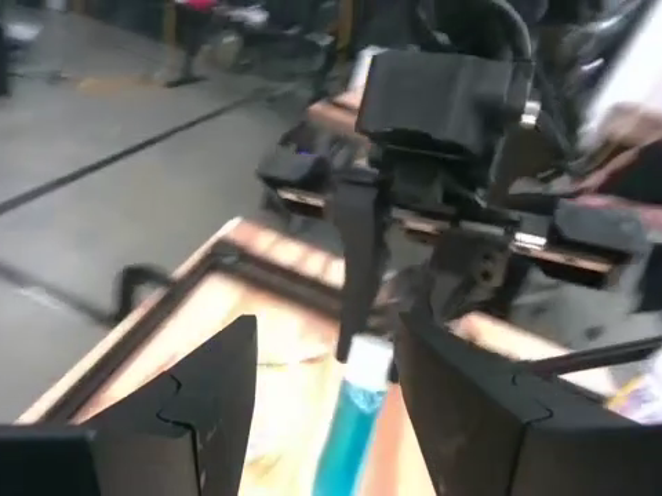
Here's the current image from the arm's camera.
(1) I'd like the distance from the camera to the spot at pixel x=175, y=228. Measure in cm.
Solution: 232.7 centimetres
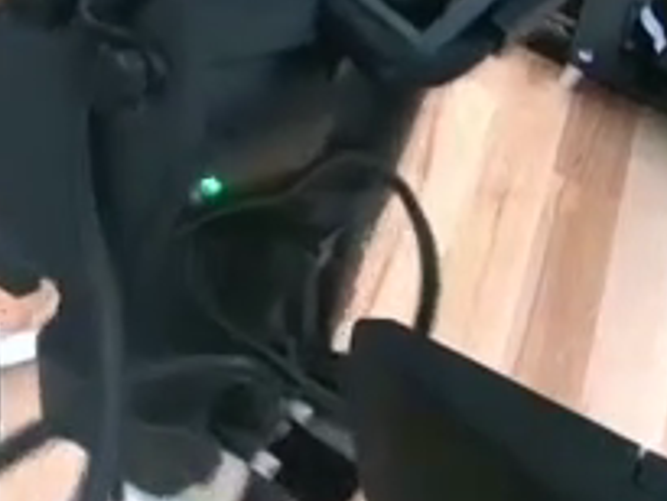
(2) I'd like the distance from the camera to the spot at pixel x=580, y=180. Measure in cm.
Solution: 68.3 centimetres
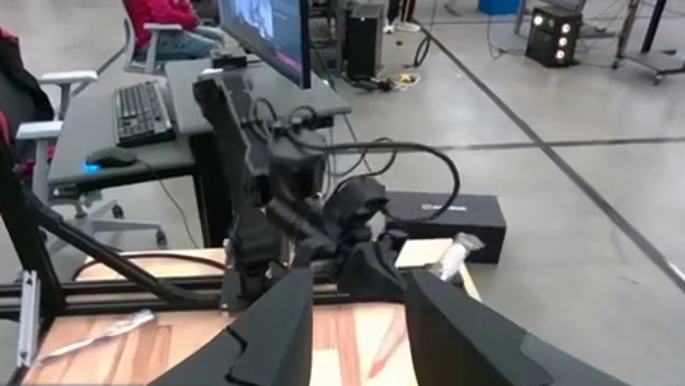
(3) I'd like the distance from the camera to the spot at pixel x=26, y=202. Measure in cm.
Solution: 72.1 centimetres
